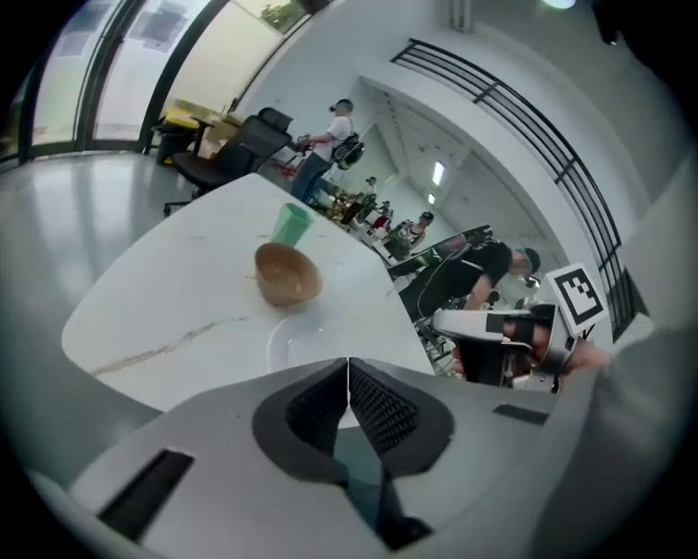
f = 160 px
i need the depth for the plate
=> Approx. 0.243 meters.
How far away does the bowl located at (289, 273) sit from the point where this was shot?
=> Approx. 0.297 meters.
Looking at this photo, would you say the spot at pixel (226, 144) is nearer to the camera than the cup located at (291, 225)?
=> No.
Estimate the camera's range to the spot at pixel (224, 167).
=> Approx. 1.006 meters.
